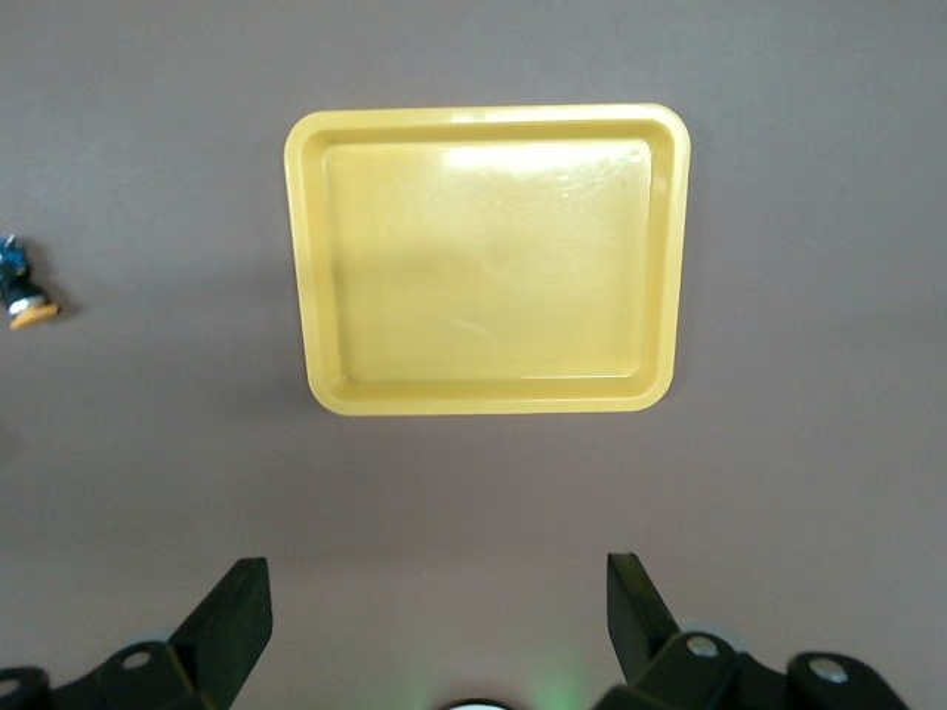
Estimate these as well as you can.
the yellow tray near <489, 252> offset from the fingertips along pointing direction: 0.364 metres
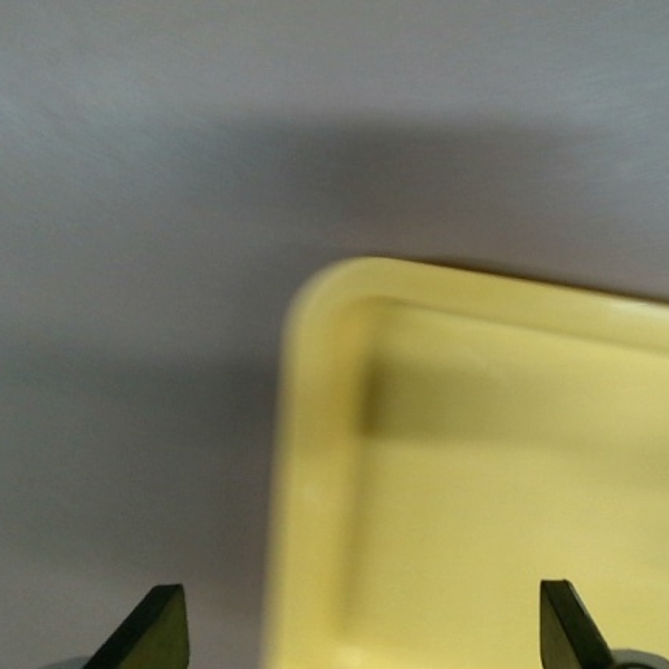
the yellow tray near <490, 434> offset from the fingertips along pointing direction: 0.102 metres
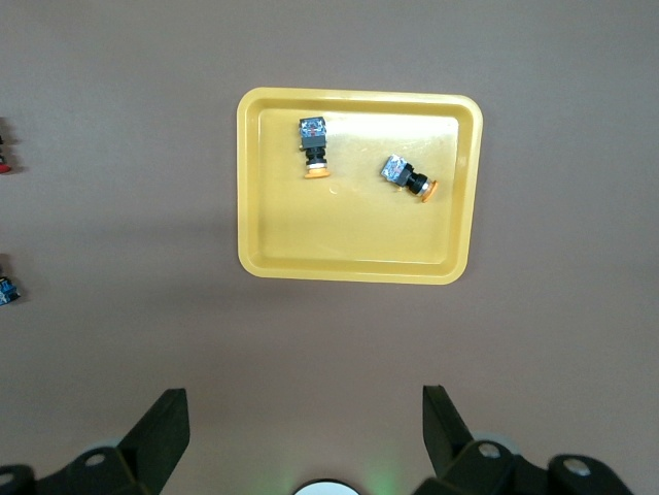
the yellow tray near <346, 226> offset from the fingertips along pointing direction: 0.438 metres
